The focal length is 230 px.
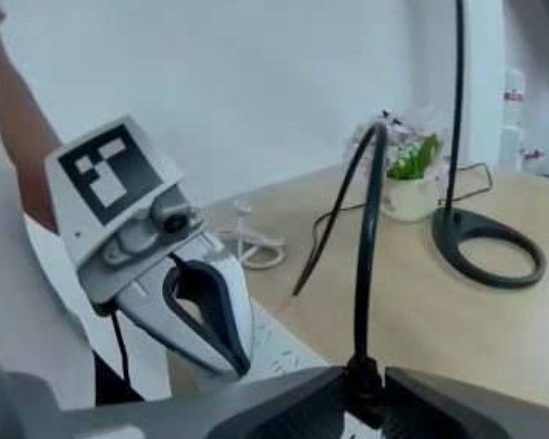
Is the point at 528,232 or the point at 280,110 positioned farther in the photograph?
the point at 280,110

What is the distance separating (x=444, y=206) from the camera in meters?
0.358

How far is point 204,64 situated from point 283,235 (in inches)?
23.33

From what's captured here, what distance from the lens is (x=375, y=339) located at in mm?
186

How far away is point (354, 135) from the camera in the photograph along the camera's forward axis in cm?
36.9

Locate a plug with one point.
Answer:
[364,390]

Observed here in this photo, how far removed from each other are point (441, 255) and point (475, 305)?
0.103 meters

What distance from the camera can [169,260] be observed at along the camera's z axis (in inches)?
7.11

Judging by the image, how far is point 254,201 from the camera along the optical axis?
0.699m

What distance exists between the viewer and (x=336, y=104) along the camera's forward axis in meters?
0.864

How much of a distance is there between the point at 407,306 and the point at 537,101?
4.350 m

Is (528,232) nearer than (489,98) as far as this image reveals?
Yes

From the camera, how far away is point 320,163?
2.977 feet

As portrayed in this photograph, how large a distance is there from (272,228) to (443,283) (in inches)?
13.56

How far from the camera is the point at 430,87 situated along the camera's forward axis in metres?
0.963

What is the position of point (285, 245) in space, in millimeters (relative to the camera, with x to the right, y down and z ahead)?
(18, 44, 411)

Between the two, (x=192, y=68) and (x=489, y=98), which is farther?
(x=489, y=98)

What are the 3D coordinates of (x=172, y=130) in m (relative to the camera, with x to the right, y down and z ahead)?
(-0.305, -0.257, 0.704)
